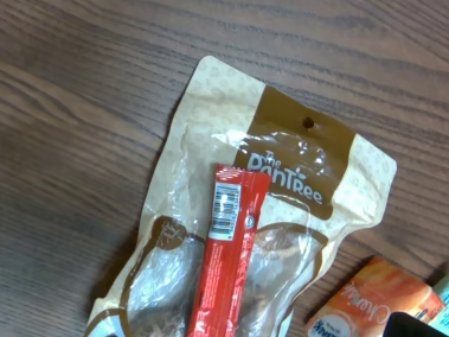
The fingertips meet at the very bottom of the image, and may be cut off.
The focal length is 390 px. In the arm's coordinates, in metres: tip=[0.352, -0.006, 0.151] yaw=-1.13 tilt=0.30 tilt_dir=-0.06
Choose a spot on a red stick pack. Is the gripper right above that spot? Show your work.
Red stick pack: pixel (224, 279)
Where the gripper would land: (135, 202)
Offset right in the image ~ 0.051 m
Offset up in the image ~ -0.040 m
Image right, in the arm's axes = (cos(yaw), sin(yaw)) = (cos(-1.13), sin(-1.13)) = (0.427, -0.904)
Image up, in the arm's axes = (-sin(yaw), cos(yaw)) = (0.904, 0.427)
Move = offset right * image right + offset up * image up = 0.051 * (0.427, -0.904) + (-0.040) * (0.904, 0.427) = (-0.014, -0.063) m
New position = tip + move = (0.352, -0.006) + (-0.014, -0.063) = (0.338, -0.069) m
Distance to move = sqrt((-0.014)**2 + (-0.063)**2) = 0.065 m
Lined up (within 0.02 m)? 0.065 >= 0.02, so no
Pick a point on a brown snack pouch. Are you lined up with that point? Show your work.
Brown snack pouch: pixel (267, 221)
Where the gripper would land: (135, 202)
Offset right in the image ~ 0.078 m
Offset up in the image ~ -0.007 m
Image right, in the arm's axes = (cos(yaw), sin(yaw)) = (cos(-1.13), sin(-1.13)) = (0.427, -0.904)
Image up, in the arm's axes = (-sin(yaw), cos(yaw)) = (0.904, 0.427)
Move = offset right * image right + offset up * image up = 0.078 * (0.427, -0.904) + (-0.007) * (0.904, 0.427) = (0.027, -0.074) m
New position = tip + move = (0.352, -0.006) + (0.027, -0.074) = (0.379, -0.080) m
Distance to move = sqrt(0.027**2 + (-0.074)**2) = 0.079 m
Lined up (within 0.02 m)? 0.079 >= 0.02, so no
